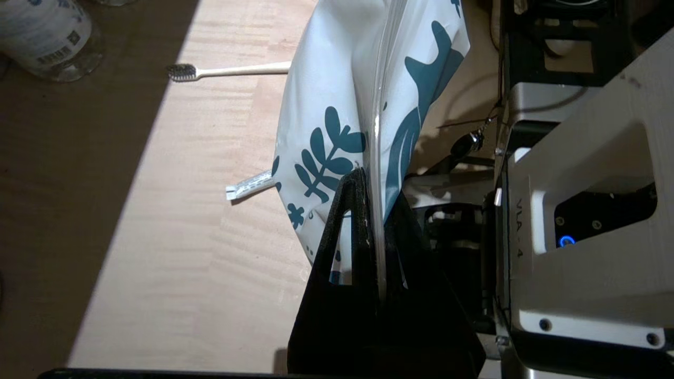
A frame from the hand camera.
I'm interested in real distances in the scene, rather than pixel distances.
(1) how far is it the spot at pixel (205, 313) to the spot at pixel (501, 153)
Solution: about 0.365 m
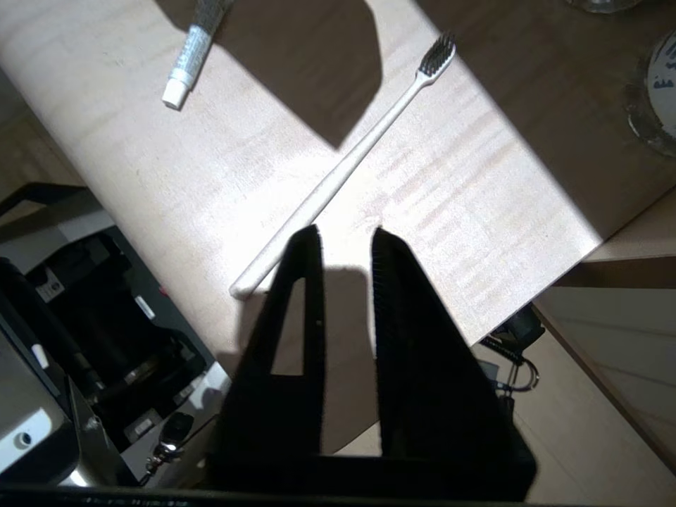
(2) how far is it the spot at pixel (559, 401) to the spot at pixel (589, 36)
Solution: about 0.915 m
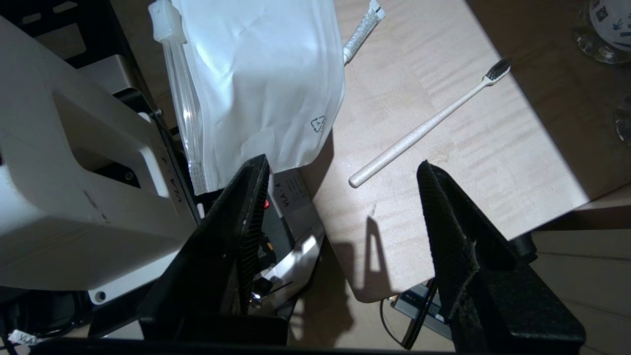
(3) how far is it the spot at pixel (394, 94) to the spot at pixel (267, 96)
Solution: about 0.181 m
